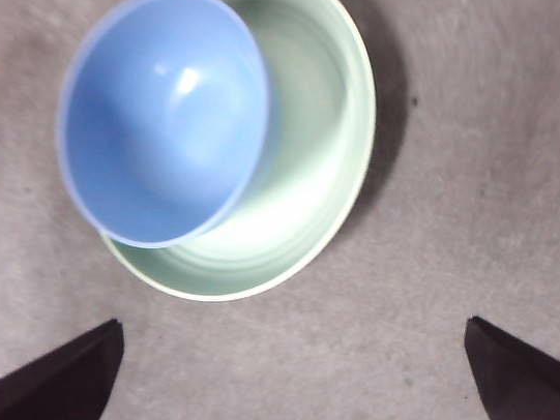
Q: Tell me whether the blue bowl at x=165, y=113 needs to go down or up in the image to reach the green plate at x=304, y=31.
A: Up
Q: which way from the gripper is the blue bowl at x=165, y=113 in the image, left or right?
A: Left
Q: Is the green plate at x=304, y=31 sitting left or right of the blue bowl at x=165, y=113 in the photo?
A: Right
